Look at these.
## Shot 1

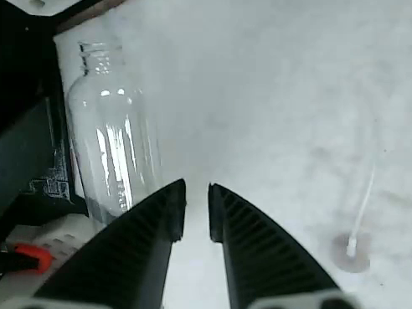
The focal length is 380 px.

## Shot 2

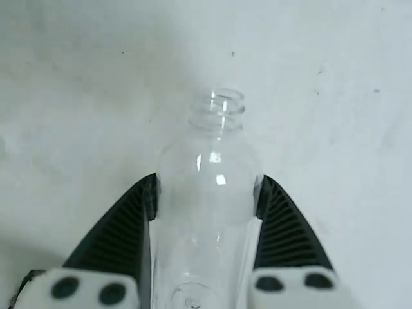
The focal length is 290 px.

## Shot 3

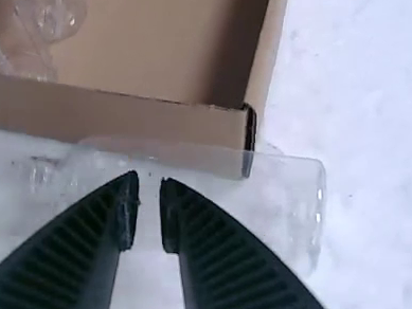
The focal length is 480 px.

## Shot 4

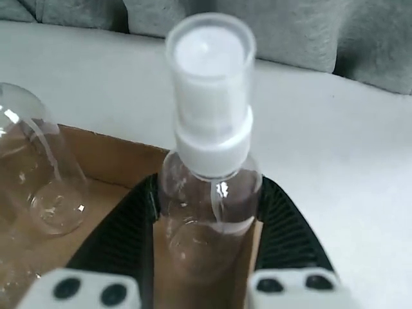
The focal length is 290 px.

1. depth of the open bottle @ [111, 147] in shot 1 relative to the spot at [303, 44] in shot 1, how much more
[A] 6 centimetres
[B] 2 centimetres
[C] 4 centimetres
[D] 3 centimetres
C
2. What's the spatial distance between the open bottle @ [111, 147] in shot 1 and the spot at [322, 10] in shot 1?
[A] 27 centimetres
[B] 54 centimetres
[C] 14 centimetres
C
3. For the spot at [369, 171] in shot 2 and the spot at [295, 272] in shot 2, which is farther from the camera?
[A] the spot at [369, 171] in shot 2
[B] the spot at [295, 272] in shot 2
A
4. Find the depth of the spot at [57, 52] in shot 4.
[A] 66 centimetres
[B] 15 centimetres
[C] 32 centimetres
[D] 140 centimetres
C
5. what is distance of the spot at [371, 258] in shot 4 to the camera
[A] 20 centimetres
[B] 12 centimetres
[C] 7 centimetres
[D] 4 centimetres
A
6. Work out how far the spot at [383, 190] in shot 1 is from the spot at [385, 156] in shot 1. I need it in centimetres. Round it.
2 centimetres
